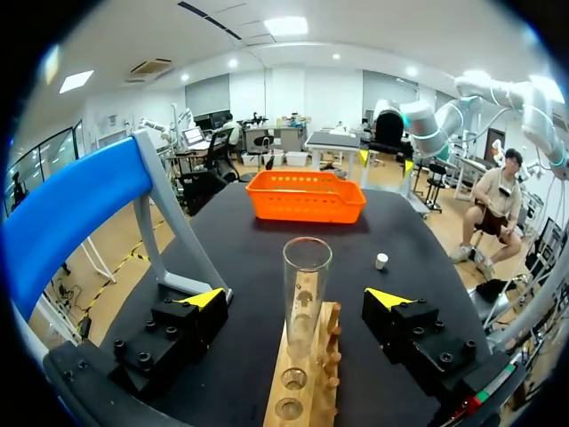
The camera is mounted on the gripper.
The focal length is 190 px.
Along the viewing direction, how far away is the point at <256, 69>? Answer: 3.90 m
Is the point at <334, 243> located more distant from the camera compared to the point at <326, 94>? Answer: No
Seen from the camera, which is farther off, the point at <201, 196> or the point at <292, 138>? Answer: The point at <292, 138>
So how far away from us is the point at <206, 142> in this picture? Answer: 1.94 m
